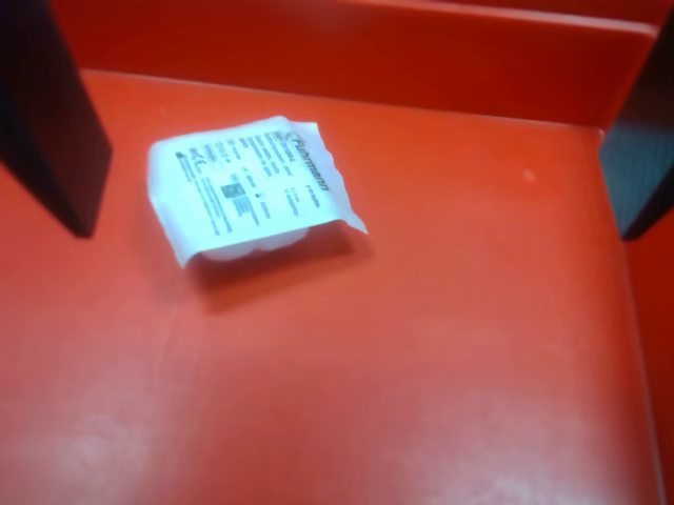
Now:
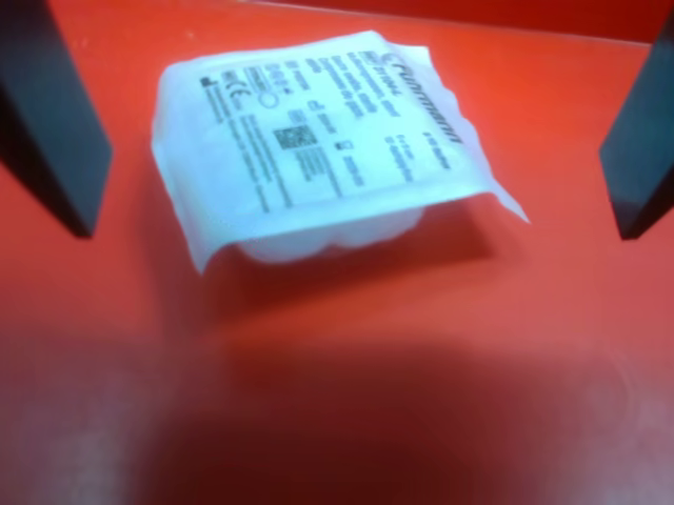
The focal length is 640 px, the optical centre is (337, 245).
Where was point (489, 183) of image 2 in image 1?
[342, 213]
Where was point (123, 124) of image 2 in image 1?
[124, 175]
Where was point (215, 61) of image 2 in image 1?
[183, 140]
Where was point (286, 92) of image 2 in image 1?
[228, 161]
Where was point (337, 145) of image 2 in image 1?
[256, 195]
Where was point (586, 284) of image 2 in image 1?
[403, 268]
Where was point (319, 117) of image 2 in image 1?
[247, 177]
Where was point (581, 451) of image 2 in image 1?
[390, 356]
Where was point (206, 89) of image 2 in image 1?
[180, 160]
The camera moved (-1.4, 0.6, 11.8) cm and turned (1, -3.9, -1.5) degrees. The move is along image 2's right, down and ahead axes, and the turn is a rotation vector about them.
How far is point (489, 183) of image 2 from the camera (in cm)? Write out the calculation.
In image 1: (342, 213)
Lens distortion: small
Without the rotation = (342, 213) rotated by (-1, 3.9, 1.5) degrees = (386, 225)
Parallax in x = 386 - 489 = -103 px
Pixels from centre = 386 - 337 = 49 px
Depth = (focal length · move right - pixels from centre · move ahead) / parallax = (640 · (-1.4) - 49 · 11.8) / (-103) = (-896 - 578.2) / (-103) = -1474.2 / (-103) = 14.3 cm
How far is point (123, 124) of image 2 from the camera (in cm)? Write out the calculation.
In image 1: (124, 175)
Lens distortion: small
Without the rotation = (124, 175) rotated by (-1, 3.9, 1.5) degrees = (173, 183)
Parallax in y = 183 - 124 = 59 px
Pixels from centre = 183 - 245 = -62 px
Depth = (focal length · move down - pixels from centre · move ahead) / parallax = (640 · 0.6 - (-62) · 11.8) / 59 = (384 - (-731.6)) / 59 = 1115.6 / 59 = 18.9 cm
